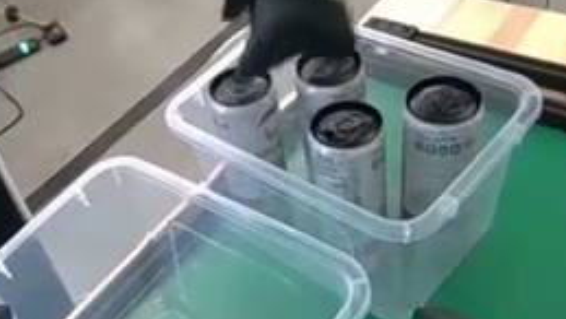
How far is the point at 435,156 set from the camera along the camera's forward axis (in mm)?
563

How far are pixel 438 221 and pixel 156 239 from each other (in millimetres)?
242

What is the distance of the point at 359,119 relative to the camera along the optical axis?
1.837 ft

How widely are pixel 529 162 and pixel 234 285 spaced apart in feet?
1.06

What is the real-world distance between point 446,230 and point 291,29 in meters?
0.20

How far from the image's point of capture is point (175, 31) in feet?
8.65

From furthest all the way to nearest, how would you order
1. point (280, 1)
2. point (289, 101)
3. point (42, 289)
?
point (289, 101)
point (42, 289)
point (280, 1)

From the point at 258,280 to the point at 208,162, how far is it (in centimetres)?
11.8

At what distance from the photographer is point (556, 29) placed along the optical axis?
0.87 m

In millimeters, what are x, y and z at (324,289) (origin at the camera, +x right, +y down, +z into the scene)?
(27, 90, 494)

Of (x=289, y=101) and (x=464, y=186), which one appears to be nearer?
(x=464, y=186)

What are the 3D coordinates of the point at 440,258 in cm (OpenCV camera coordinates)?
(12.1, 8.0, 58.7)

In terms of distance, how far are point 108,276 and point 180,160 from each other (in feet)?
4.90

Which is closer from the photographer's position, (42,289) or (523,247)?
(42,289)

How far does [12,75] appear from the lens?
2.54 meters

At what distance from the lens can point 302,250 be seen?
484mm

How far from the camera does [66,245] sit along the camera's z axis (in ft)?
1.83

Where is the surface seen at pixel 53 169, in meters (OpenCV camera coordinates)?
(-0.716, 0.028, 2.133)

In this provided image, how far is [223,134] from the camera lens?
1.988 feet

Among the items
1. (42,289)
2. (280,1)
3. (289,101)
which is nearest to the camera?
(280,1)

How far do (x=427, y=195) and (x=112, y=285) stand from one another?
11.00 inches

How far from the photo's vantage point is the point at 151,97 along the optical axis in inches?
92.52
